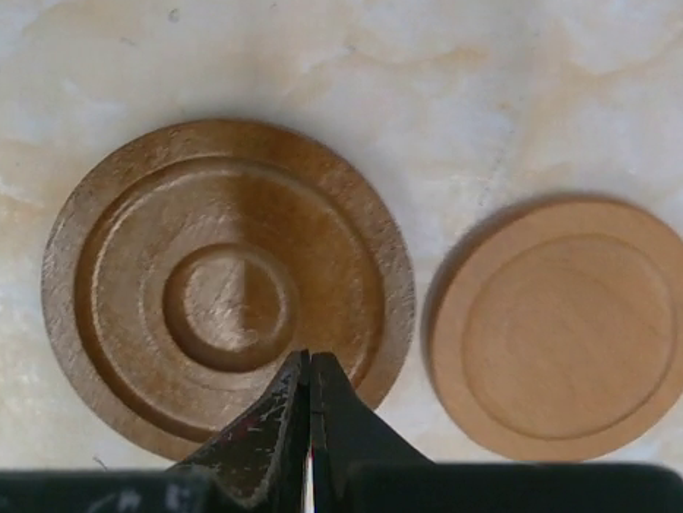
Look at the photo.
From the camera, how far is the spot at pixel 575,338?
=> approximately 0.182 m
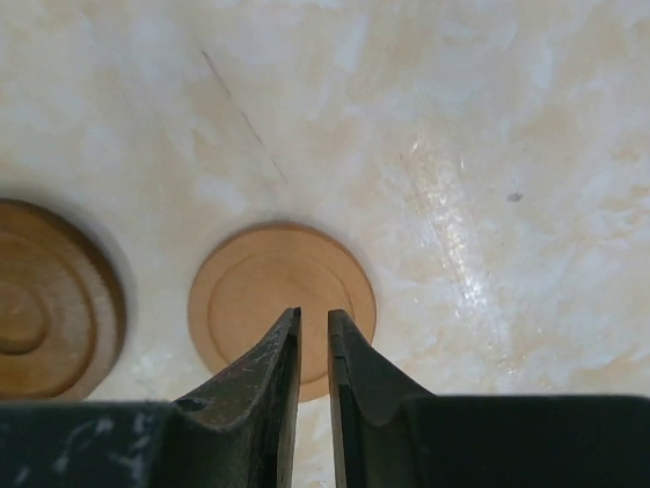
From the camera, how far is the spot at pixel 325,325?
=> approximately 0.217 m
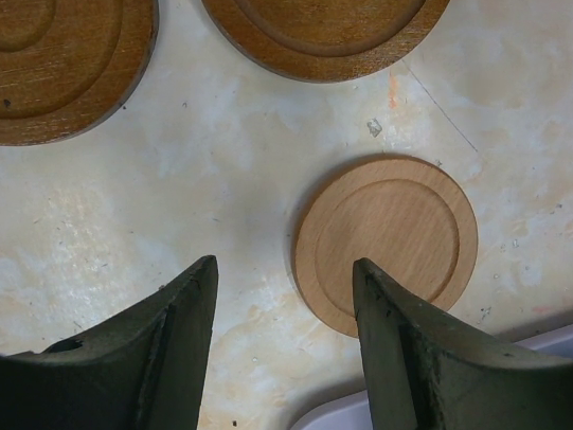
From the camera, how far is the spot at pixel 291,365?
=> approximately 0.207 m
